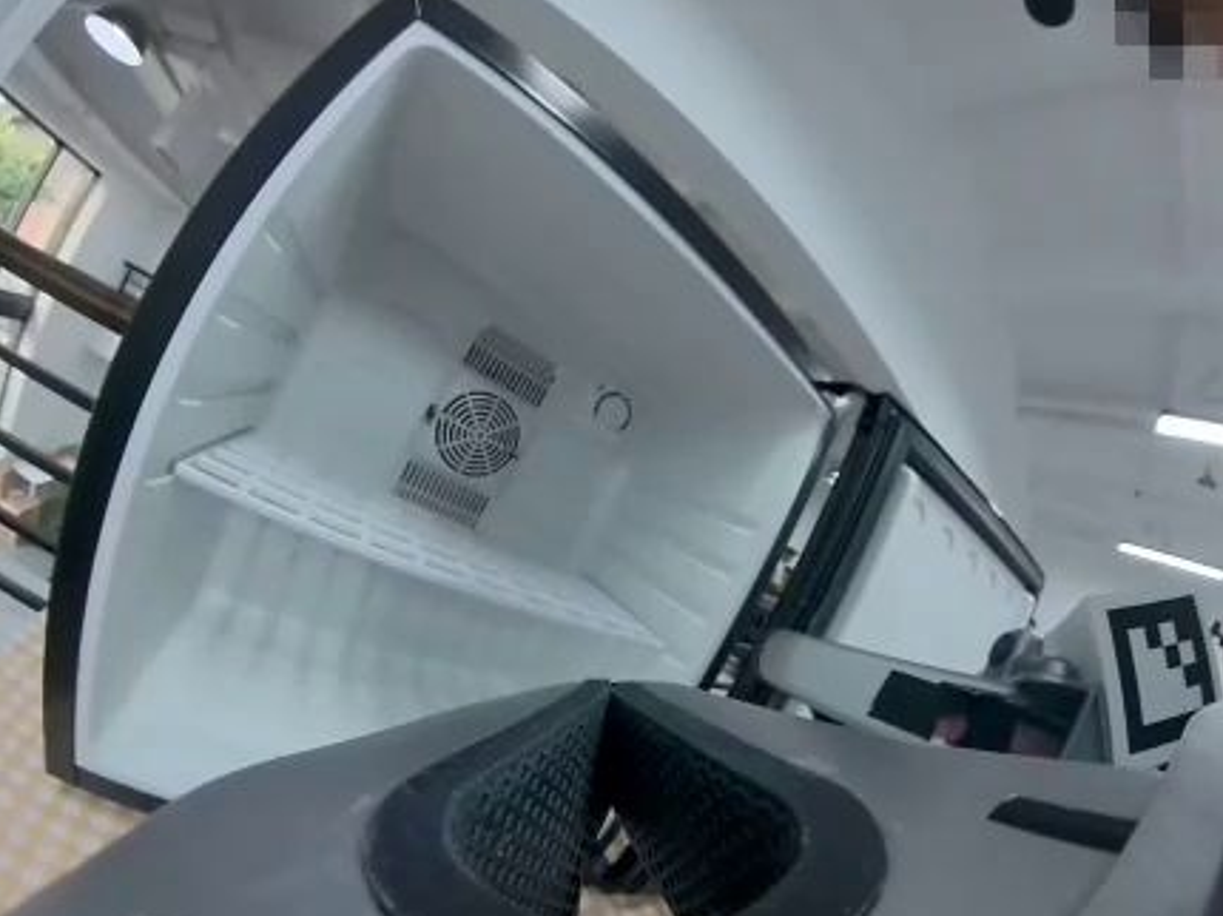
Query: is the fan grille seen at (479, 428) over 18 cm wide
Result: no
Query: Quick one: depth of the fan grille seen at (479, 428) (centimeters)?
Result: ~39.2 cm
